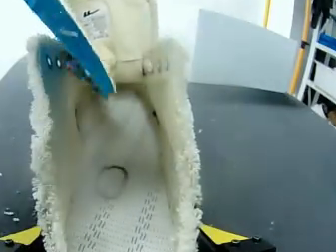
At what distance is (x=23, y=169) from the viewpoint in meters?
0.140

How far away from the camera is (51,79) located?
0.099 metres

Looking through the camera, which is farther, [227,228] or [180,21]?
[180,21]

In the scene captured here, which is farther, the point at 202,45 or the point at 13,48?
the point at 13,48

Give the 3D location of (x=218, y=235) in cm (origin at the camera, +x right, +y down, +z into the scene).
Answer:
(2.7, 5.1, 9.1)

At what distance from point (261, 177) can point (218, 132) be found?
7.6cm

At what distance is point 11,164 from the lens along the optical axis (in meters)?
0.140

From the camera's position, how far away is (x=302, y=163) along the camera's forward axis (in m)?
0.219

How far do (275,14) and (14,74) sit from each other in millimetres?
2141

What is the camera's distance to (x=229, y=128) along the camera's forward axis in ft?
0.844

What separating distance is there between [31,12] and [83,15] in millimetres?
1413

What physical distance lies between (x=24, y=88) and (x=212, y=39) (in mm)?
341

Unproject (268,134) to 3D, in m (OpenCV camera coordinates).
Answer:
(0.139, 0.007, 0.266)

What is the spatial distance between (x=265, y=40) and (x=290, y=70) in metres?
0.124

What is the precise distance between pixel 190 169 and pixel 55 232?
0.202ft

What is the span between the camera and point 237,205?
149 millimetres

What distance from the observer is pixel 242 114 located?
30.0cm

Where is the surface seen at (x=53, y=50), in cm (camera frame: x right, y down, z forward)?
(-6.3, -4.6, 10.3)

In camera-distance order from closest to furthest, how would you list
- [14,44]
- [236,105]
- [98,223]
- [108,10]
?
[98,223]
[108,10]
[236,105]
[14,44]

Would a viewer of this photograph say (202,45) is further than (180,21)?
No

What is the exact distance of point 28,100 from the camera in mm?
250

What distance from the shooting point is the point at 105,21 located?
0.508 ft

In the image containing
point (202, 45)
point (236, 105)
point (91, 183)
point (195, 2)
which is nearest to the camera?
point (91, 183)
